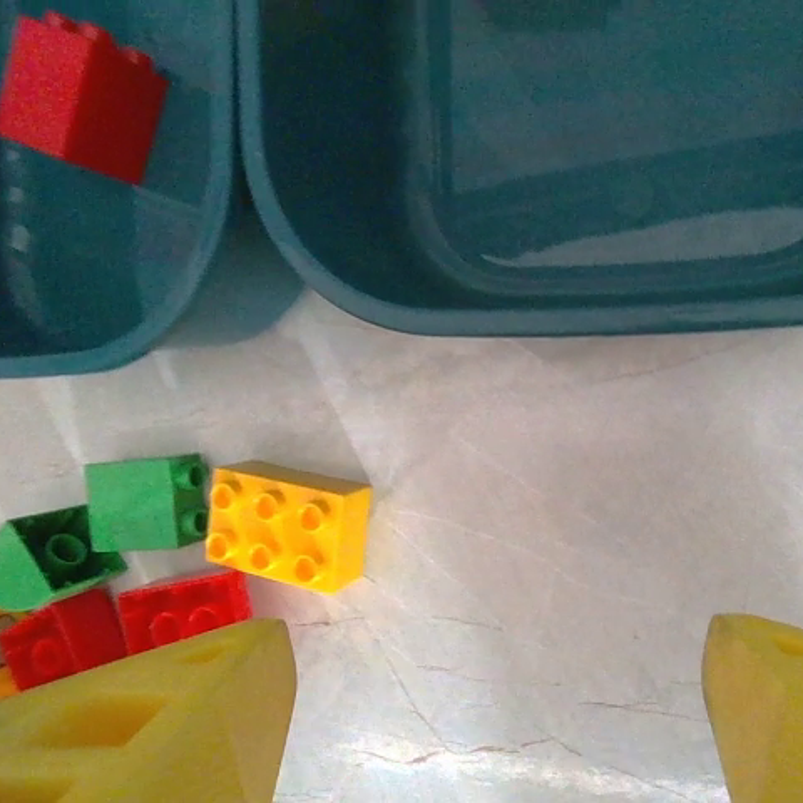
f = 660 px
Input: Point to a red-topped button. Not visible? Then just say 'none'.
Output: none
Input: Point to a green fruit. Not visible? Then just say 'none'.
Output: none
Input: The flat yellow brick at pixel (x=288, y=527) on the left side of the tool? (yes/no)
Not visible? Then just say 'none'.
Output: Yes
